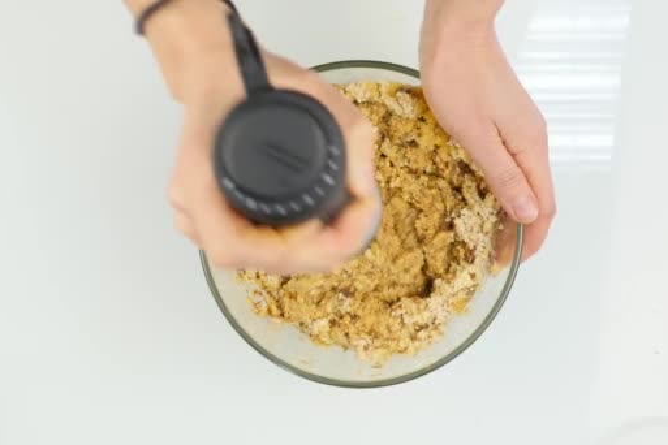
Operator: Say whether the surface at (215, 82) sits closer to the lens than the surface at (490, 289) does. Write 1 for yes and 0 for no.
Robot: 1
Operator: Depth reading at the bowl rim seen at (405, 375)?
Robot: 87.2 centimetres
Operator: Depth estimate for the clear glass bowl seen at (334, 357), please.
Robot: 90.4 centimetres
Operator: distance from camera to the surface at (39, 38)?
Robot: 97.2 centimetres
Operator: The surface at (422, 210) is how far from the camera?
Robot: 88.0 centimetres
